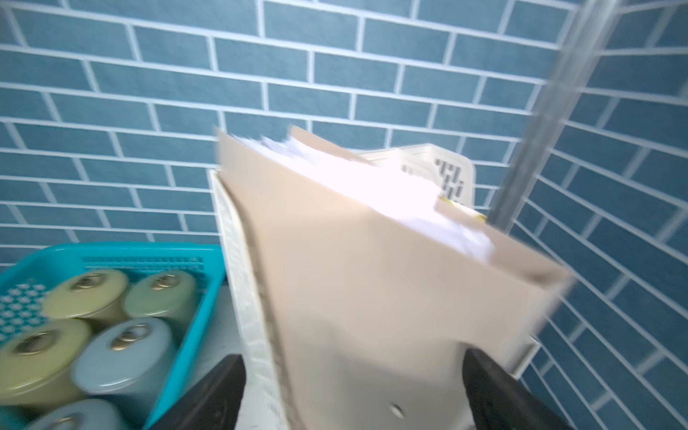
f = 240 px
[request] Suppose a fan blew on the yellow-green canister at pixel (87, 297) from the side that faces the centre of the picture. Which way would it get pushed, left or right?
[reply] left
[request] Moving your eyes upward from the bottom of the picture, which do you hit first: the grey-blue canister at pixel (120, 369) or the yellow-green canister at pixel (87, 297)?
[reply] the grey-blue canister
[request] If you stood in front of the camera facing into its lens, which hand would be on the side of the yellow-green canister at pixel (87, 297): right or left?
[reply] right
